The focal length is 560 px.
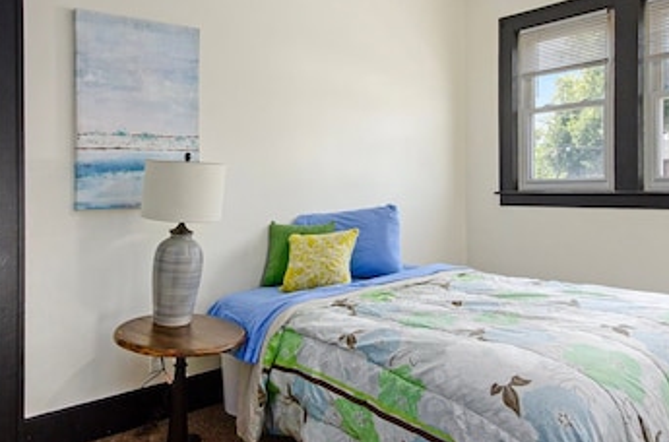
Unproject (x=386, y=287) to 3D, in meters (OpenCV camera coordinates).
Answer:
(0.26, 0.33, 2.96)

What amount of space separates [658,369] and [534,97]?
9.10 ft

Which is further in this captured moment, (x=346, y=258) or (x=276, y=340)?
(x=346, y=258)

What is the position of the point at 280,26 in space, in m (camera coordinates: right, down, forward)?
(-0.34, -1.20, 3.29)

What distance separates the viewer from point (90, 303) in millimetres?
2672

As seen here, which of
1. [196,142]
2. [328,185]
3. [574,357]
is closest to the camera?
[574,357]

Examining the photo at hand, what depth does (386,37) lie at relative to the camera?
392cm

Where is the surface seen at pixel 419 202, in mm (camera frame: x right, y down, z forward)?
(623, -158, 4254)

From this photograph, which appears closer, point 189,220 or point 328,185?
point 189,220

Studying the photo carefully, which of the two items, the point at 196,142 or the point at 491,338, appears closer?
the point at 491,338

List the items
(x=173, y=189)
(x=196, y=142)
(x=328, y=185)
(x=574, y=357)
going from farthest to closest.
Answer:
(x=328, y=185) → (x=196, y=142) → (x=173, y=189) → (x=574, y=357)

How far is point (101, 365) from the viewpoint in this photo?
107 inches

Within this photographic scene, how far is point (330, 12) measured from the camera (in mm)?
3554

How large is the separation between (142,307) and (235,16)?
1.67m

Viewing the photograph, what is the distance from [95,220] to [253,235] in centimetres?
91

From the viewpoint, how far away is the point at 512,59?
4239mm

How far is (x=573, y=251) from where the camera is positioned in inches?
157

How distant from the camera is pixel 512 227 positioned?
4321 millimetres

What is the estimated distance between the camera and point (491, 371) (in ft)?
5.88

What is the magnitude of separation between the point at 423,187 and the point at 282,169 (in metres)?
1.33

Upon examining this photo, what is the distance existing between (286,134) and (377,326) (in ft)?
5.00

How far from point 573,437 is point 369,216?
209 cm

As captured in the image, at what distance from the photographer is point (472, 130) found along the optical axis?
14.8 feet
